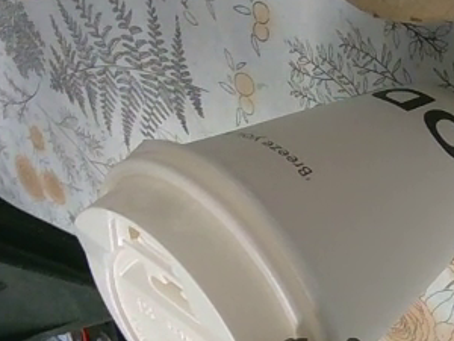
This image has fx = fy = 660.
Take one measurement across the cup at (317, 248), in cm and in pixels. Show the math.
True span ≈ 7.3 cm
Edges: (185, 144), (400, 314)
Span in the image = √((400 - 185)² + (314 - 144)²) = 274 px
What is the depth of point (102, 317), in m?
0.210
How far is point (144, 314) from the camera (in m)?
0.176
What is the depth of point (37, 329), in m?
0.211
